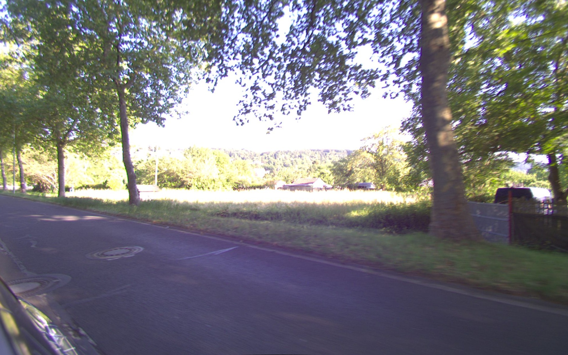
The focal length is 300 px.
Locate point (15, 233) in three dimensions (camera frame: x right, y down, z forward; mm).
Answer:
(-7473, 1559, 8348)

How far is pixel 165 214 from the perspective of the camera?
11.3 m

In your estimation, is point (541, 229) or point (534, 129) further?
point (541, 229)

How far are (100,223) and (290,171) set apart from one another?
6167 cm

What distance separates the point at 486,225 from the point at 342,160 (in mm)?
37820

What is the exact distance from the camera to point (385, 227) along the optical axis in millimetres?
15481

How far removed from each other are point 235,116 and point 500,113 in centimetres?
886

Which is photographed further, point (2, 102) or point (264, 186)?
point (264, 186)

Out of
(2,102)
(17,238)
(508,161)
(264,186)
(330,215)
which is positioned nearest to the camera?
(17,238)

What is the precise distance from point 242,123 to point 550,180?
12.9 meters

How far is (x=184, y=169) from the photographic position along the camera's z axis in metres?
55.9

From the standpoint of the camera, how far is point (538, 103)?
1196 centimetres

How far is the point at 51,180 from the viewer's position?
216ft

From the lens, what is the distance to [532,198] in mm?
10810

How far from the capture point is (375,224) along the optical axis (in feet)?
51.1

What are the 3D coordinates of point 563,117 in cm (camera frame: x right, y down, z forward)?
(987, -199, 1028)

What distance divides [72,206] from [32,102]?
12.3m

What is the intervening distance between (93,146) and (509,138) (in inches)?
1178

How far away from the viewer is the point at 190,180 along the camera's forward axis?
184 feet

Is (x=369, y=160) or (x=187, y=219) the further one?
(x=369, y=160)

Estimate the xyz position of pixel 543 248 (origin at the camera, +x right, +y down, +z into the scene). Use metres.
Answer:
(9.08, 2.42, 10.15)

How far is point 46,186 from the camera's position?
66.7 m

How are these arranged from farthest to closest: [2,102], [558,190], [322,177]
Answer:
[322,177]
[2,102]
[558,190]
